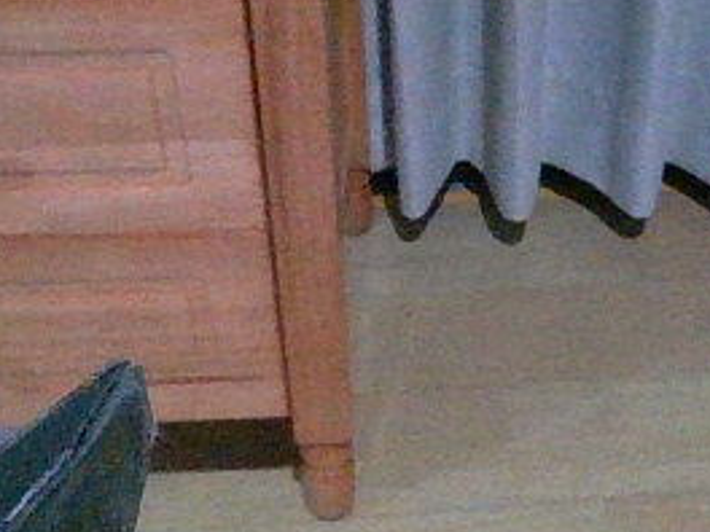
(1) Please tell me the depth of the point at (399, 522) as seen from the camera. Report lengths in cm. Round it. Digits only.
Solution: 81
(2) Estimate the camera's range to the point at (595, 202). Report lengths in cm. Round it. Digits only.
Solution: 111
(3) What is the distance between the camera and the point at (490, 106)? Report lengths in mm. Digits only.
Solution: 958
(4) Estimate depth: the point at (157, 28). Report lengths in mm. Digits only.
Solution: 560
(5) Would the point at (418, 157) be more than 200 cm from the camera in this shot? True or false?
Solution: False
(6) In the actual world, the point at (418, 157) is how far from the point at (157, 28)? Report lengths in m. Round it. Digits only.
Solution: 0.44
